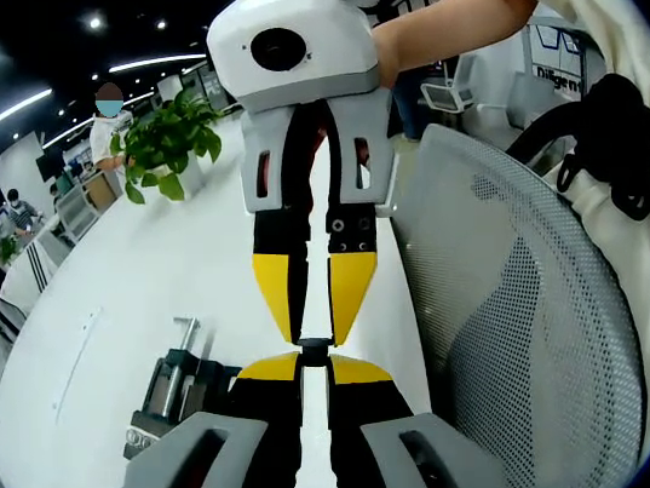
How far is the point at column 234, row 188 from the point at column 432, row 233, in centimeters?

roughly 51.3 cm

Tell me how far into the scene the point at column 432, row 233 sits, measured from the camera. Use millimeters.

roughly 308 mm

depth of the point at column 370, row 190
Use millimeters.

roughly 114 mm

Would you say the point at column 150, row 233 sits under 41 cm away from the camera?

no

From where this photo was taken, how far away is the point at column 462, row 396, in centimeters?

roughly 18.9 cm

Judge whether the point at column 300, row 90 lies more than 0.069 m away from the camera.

yes

